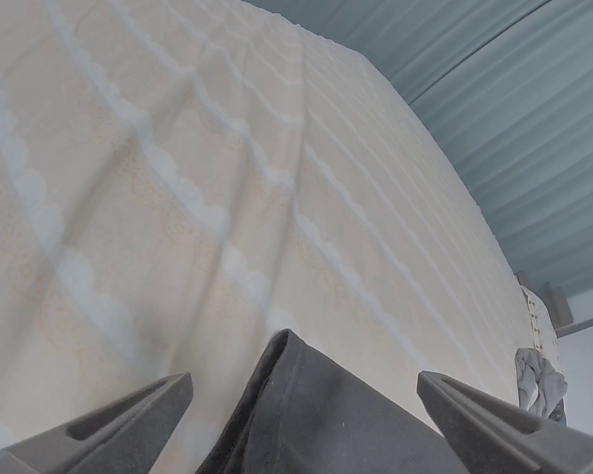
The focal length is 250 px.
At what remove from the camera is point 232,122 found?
0.656 ft

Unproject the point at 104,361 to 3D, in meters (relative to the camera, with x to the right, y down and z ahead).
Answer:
(-0.085, 0.052, 0.083)

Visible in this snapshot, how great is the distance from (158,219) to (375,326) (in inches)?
7.13

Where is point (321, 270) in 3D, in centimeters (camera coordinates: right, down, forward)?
(1.9, 2.5, 18.7)

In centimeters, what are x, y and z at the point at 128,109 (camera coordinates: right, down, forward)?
(-11.8, -9.2, 14.4)

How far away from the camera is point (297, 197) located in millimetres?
208

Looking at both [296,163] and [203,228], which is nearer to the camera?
[203,228]

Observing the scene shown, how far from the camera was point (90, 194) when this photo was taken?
4.28 inches

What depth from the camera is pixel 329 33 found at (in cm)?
119.2

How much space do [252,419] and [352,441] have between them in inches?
2.85

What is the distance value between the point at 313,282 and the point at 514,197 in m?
1.560

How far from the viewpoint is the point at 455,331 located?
28.3 centimetres

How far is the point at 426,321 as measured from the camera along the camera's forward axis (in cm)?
24.7

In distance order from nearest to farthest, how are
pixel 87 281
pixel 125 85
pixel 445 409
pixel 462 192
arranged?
pixel 445 409
pixel 87 281
pixel 125 85
pixel 462 192

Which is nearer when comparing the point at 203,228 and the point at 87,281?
the point at 87,281

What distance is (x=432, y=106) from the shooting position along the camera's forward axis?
3.704ft

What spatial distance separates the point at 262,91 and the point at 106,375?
0.959 ft

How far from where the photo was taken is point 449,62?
0.965 metres

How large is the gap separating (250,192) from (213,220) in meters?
0.042

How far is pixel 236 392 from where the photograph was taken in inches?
4.32

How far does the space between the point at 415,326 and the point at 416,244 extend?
0.412ft

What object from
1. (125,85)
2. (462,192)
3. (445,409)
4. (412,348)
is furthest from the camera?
(462,192)
